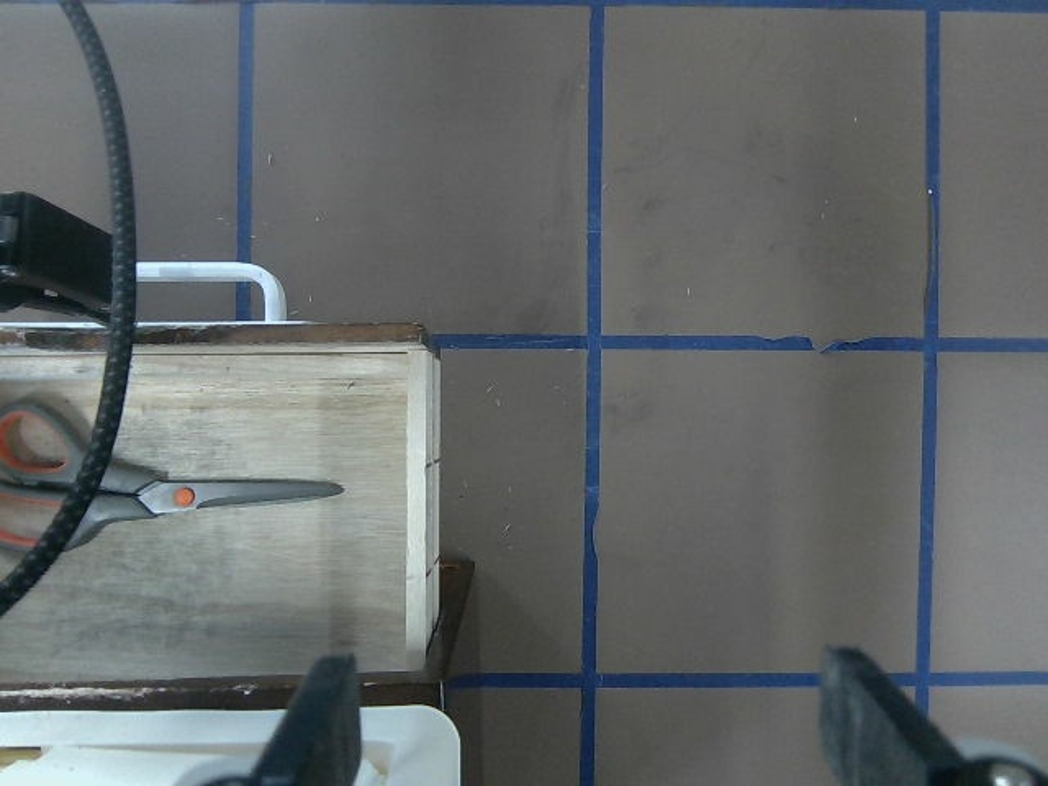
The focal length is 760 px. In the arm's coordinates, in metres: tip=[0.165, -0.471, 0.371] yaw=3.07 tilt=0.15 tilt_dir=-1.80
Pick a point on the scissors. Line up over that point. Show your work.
Scissors: pixel (133, 495)
Spot straight below the gripper: (538, 501)
Error right in the image ≈ -0.212 m
Error up in the image ≈ 0.020 m
Image right, in the arm's axes = (cos(yaw), sin(yaw)) = (cos(3.07), sin(3.07)) = (-0.997, 0.072)
Image up, in the arm's axes = (-sin(yaw), cos(yaw)) = (-0.072, -0.997)
Move = error right · image right + error up · image up = -0.212 · (-0.997, 0.072) + 0.020 · (-0.072, -0.997) = (0.210, -0.035) m
Target = tip + move = (0.165, -0.471) + (0.210, -0.035) = (0.375, -0.506) m
Distance to move = √(0.210² + (-0.035)²) = 0.213 m
Lined up to begin with (within 0.02 m)? 0.213 ≥ 0.02, so no
